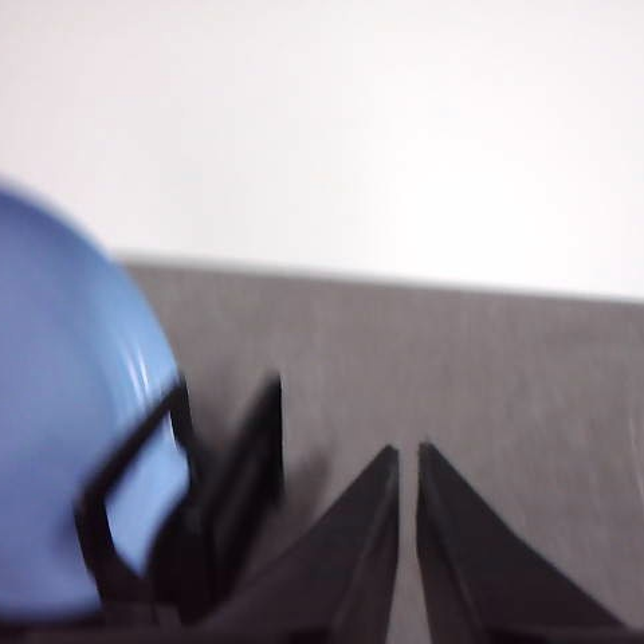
Input: Horizontal alignment with the blue plate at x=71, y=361 requires moving which way, left or right?
Output: left
Input: With 20in more along my pointing direction, would I still be short of the blue plate? Reply YES or NO.
Output: NO
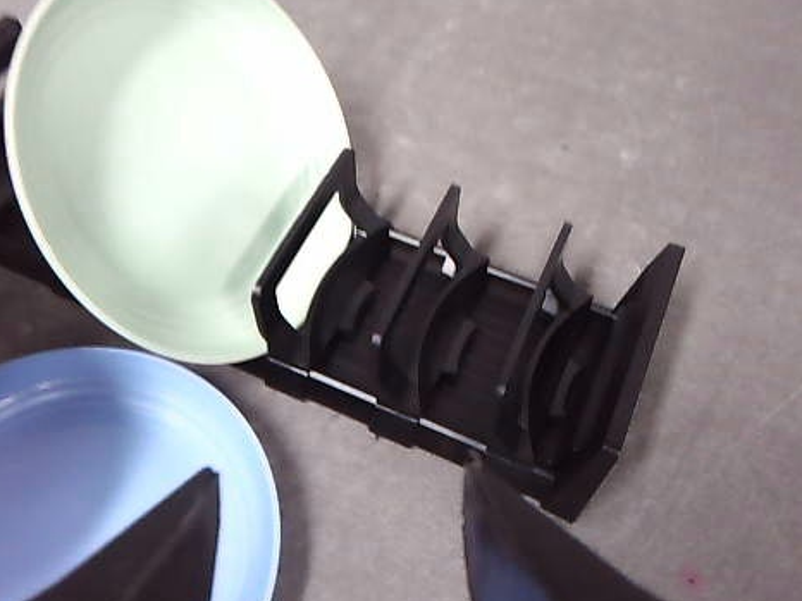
Input: Horizontal alignment with the dish rack at x=465, y=360 requires moving which way, left or right?
Output: right
Input: With 20in more along my pointing direction, would I still be short of the pale green plate at x=174, y=123? Reply YES or NO.
Output: NO
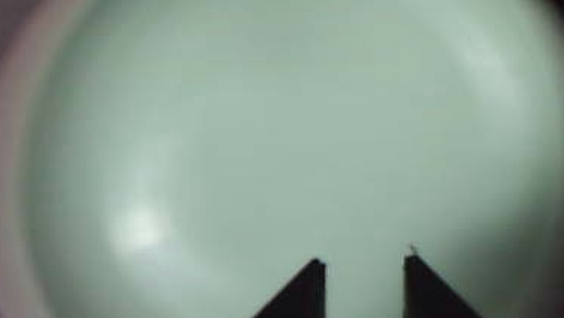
Input: Horizontal alignment with the pale green plate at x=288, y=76 requires moving which way, left or right?
Output: left
Input: With 4in more along my pointing direction, would I still be short of the pale green plate? Reply YES or NO.
Output: YES
